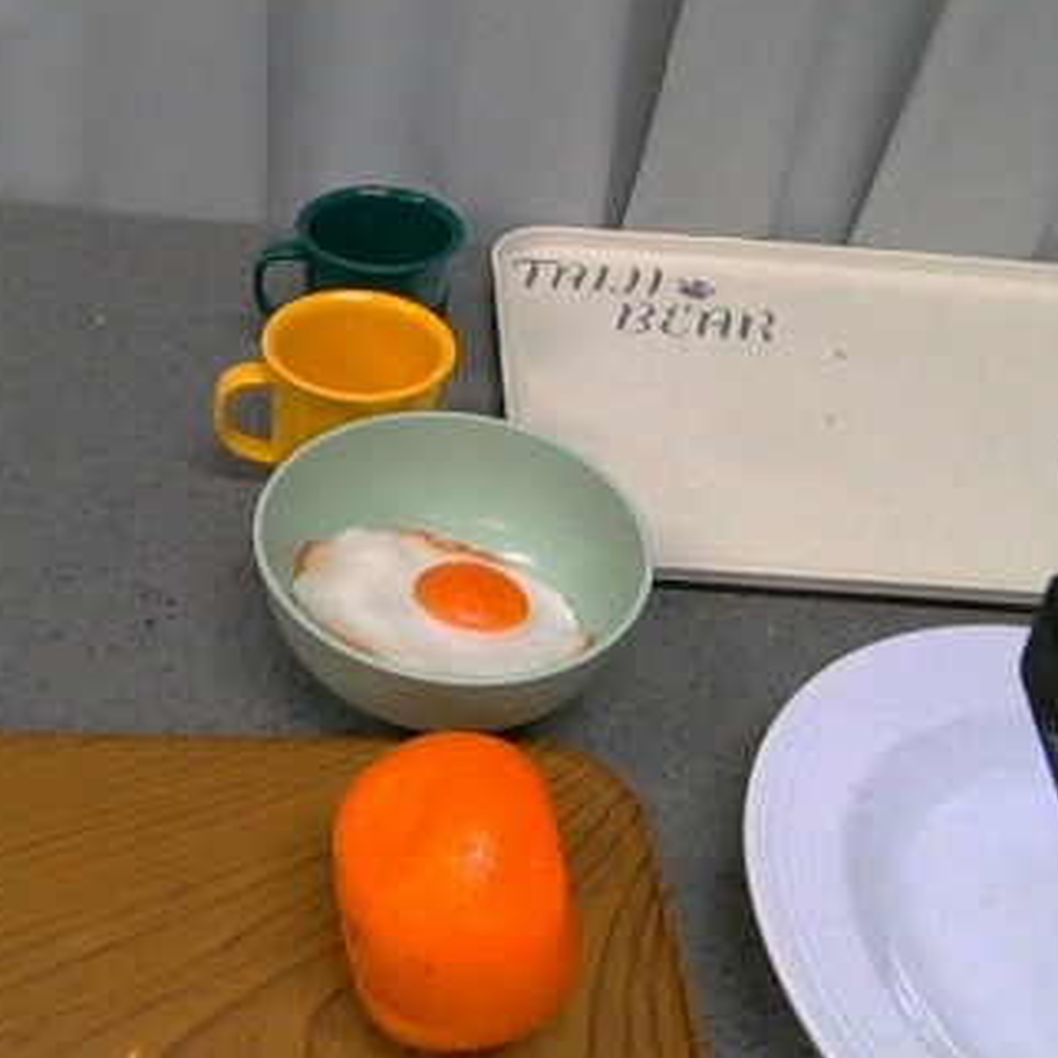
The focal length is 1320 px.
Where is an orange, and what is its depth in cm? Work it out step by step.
Position in the image: (453, 888)
Opposite edges: (431, 735), (474, 1052)
Span in pixels = sqrt((474 - 431)**2 + (1052 - 735)**2) = 320 px
True span ~ 7.4 cm
Distance from the camera = focal length * true span / span in pixels = 1320 * 7.4 / 320 = 30.5 cm
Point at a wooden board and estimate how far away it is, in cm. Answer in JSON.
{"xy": [120, 954], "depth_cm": 35.2}
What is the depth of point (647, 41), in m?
0.668
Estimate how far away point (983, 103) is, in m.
0.661
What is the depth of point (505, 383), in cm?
60.0
